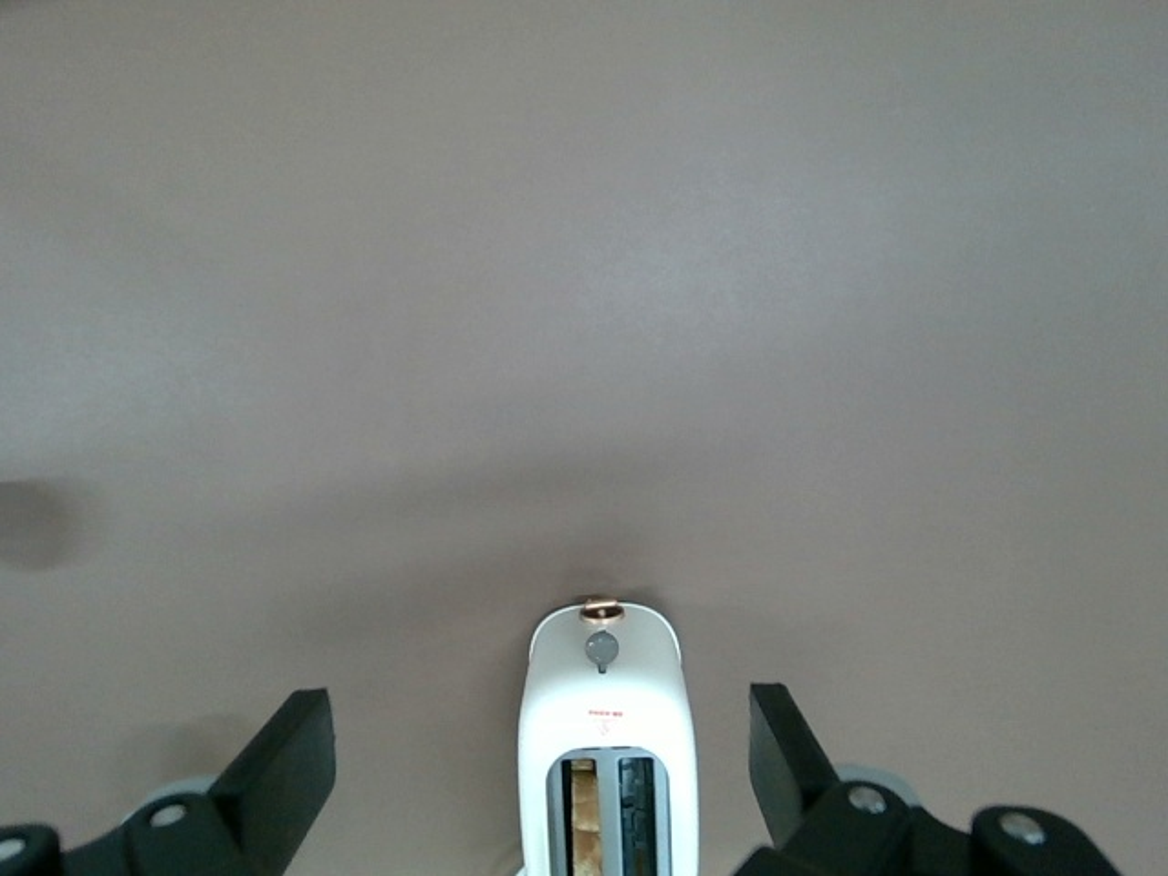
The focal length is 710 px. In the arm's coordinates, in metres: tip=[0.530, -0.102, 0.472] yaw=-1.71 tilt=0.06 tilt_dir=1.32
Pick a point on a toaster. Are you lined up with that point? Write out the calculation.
Toaster: at (606, 730)
Where the gripper would land: (603, 449)
Offset right in the image ≈ 0.005 m
Offset up in the image ≈ -0.180 m
Image right, in the arm's axes = (cos(yaw), sin(yaw)) = (cos(-1.71), sin(-1.71)) = (-0.139, -0.990)
Image up, in the arm's axes = (-sin(yaw), cos(yaw)) = (0.990, -0.139)
Move = offset right * image right + offset up * image up = 0.005 * (-0.139, -0.990) + (-0.180) * (0.990, -0.139) = (-0.179, 0.020) m
New position = tip + move = (0.530, -0.102) + (-0.179, 0.020) = (0.351, -0.082) m
Length of the move = sqrt((-0.179)^2 + 0.020^2) = 0.180 m
Lined up (within 0.02 m)? 0.180 >= 0.02, so no
